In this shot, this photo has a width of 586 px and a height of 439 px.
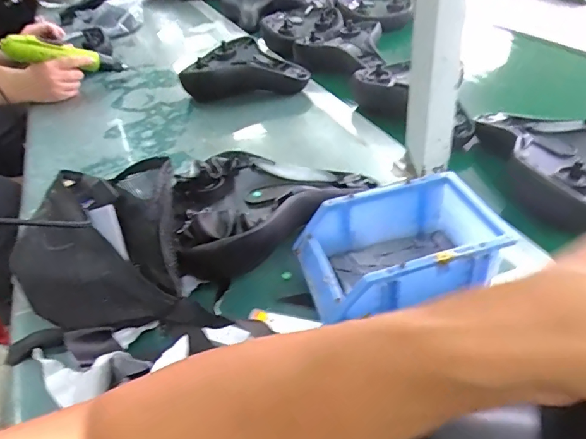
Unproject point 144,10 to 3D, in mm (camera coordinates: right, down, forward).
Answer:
(-498, -704, 1549)

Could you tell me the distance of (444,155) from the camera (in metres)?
0.586

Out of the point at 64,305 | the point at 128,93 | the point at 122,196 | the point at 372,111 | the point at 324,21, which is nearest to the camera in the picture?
the point at 64,305

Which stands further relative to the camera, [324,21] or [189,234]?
[324,21]

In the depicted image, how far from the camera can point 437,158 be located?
23.10 inches

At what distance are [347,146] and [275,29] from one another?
1.621 feet

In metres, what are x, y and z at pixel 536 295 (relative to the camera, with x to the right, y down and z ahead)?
(0.075, 0.023, 0.142)

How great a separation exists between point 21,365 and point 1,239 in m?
0.733

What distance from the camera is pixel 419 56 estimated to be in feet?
1.709

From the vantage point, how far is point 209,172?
1.888 ft

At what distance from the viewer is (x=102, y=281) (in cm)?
44.2

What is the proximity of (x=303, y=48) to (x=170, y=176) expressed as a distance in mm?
595

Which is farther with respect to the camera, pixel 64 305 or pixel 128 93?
pixel 128 93

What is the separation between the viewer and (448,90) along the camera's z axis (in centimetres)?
53.5

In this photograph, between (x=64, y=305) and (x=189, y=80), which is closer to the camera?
(x=64, y=305)

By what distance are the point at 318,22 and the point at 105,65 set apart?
0.526 metres

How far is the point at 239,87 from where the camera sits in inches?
34.90

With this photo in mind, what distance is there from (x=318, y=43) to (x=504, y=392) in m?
0.981

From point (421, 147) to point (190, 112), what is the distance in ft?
1.620

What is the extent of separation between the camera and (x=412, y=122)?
22.65 inches

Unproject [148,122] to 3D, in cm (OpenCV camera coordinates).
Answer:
(-27.3, -18.3, 87.0)

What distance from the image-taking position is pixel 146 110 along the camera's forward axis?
0.908 meters

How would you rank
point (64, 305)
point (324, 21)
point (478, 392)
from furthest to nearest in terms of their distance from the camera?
1. point (324, 21)
2. point (64, 305)
3. point (478, 392)
